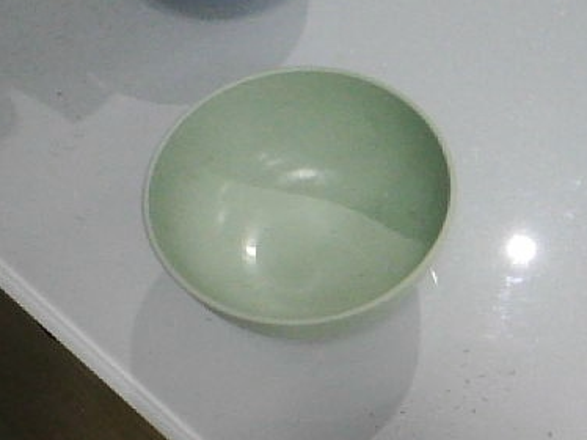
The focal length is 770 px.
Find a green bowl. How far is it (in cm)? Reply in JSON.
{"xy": [297, 194], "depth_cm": 37.9}
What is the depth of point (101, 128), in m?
0.42
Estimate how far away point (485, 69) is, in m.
0.43
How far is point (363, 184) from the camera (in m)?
0.38
